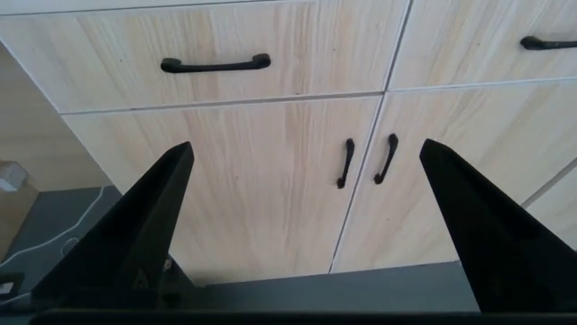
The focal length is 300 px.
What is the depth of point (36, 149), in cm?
116.0
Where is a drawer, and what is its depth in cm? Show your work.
Pixel: (91, 54)
Endpoints: (22, 65), (394, 43)
Size in pixels = sqrt((394 - 22)^2 + (65 - 43)^2) = 373 px
Physical size ≈ 44.8 cm
Distance = focal length * physical size / size in pixels = 300 * 44.8 / 373 = 36.0 cm
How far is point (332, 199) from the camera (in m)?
0.719
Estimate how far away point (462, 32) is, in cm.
38.9
